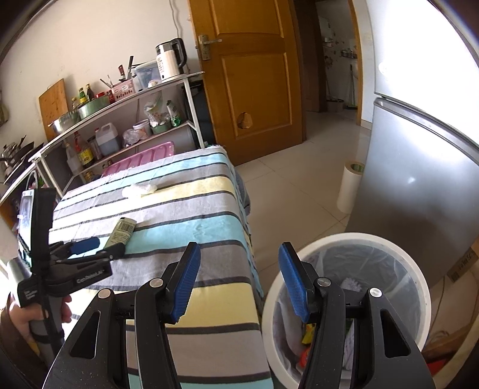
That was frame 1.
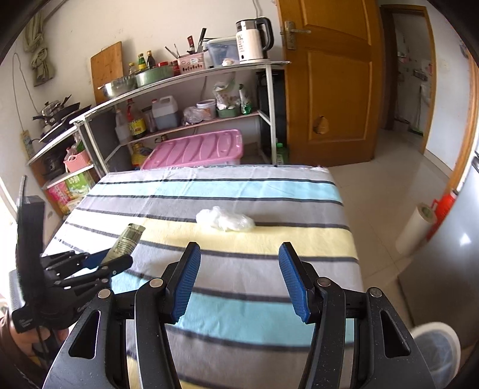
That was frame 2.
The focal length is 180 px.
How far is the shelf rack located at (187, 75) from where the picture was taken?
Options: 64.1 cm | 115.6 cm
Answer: 64.1 cm
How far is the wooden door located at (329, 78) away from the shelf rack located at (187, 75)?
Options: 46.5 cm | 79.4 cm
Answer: 79.4 cm
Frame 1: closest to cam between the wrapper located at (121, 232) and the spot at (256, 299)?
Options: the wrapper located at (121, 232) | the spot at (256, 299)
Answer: the spot at (256, 299)
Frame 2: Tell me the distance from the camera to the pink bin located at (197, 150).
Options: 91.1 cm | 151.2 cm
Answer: 91.1 cm
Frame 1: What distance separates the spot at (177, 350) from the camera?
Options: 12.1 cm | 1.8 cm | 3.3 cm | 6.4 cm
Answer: 12.1 cm
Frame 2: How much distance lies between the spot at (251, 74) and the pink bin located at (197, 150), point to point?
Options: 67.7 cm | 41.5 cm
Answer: 67.7 cm
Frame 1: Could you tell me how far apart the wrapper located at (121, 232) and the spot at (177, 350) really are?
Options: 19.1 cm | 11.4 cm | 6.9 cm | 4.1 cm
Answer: 19.1 cm
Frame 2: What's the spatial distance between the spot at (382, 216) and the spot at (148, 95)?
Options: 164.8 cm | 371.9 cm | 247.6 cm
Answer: 164.8 cm
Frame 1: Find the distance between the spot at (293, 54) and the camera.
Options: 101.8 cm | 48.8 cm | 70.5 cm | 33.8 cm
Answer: 101.8 cm
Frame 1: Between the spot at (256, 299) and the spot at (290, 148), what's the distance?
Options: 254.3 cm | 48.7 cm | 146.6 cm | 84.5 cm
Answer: 146.6 cm
